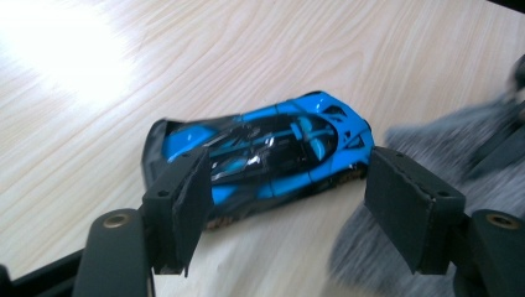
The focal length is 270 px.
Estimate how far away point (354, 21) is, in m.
0.286
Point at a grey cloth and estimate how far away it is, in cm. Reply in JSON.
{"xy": [367, 265], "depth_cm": 15.9}
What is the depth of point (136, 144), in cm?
19.0
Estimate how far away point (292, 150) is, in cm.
16.7
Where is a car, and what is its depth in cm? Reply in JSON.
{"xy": [290, 149], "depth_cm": 16.7}
